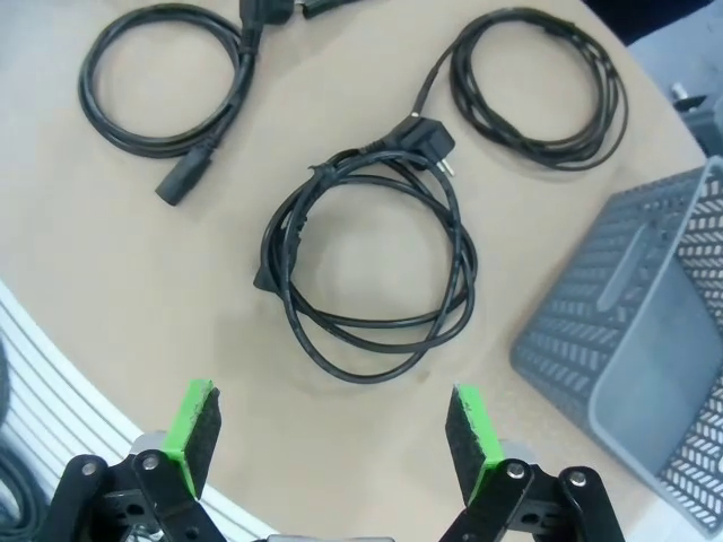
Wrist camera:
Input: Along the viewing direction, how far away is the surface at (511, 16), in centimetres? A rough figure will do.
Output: 30 centimetres
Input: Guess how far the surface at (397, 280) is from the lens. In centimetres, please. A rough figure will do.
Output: 31 centimetres
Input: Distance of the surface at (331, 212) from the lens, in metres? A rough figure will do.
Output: 0.30 metres
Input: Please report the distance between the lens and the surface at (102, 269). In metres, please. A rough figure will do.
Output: 0.28 metres
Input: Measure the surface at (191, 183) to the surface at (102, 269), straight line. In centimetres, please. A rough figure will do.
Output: 10 centimetres
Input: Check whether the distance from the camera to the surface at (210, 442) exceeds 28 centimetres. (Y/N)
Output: N
